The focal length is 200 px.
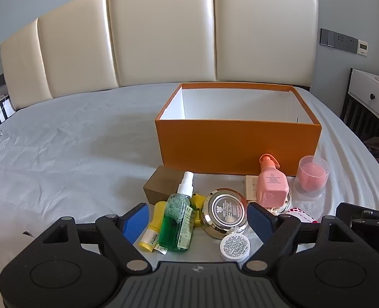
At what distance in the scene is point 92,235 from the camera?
0.087 meters

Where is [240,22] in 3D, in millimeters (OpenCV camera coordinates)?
(199, -533, 681)

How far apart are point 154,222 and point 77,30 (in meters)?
0.963

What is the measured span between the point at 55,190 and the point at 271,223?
44.6 centimetres

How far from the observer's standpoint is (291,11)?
1.994ft

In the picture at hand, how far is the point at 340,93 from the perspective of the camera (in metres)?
0.859

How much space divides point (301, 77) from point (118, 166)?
843 mm

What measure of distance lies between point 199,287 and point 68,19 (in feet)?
3.681

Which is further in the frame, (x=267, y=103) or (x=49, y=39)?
(x=49, y=39)

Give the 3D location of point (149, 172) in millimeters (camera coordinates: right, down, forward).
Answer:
(-83, 38, 412)

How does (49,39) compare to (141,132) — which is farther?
(49,39)

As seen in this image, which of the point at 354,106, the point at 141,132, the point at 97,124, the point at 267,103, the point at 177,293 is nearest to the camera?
the point at 177,293

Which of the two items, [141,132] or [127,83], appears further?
[127,83]

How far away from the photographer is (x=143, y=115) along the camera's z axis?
0.638m

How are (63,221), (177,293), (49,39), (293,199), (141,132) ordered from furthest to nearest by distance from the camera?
(49,39) > (141,132) > (293,199) > (63,221) > (177,293)

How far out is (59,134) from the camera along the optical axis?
1.982ft

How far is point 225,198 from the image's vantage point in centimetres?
29.0

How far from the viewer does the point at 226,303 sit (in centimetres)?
4.4

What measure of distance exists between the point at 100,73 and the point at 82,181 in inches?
26.95

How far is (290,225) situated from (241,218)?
0.201m

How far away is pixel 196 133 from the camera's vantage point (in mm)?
345

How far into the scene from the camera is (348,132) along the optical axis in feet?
1.555

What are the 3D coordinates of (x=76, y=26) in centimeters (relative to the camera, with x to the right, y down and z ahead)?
(-55.0, -61.0, 72.4)
